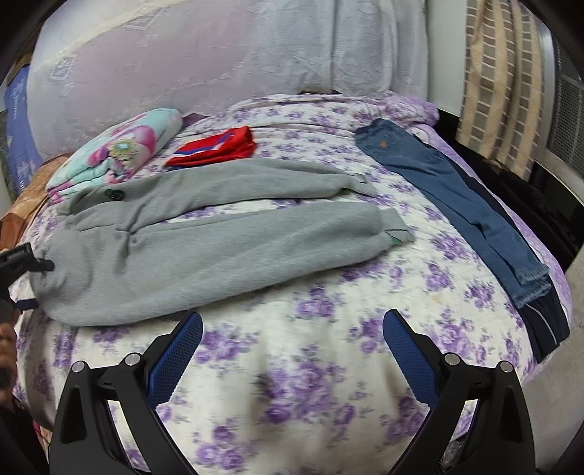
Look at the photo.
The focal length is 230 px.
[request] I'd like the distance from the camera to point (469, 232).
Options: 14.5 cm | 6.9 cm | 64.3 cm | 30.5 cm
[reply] 30.5 cm
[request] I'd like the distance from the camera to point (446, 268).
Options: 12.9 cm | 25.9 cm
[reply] 25.9 cm
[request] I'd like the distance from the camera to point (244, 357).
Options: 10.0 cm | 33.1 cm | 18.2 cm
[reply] 18.2 cm
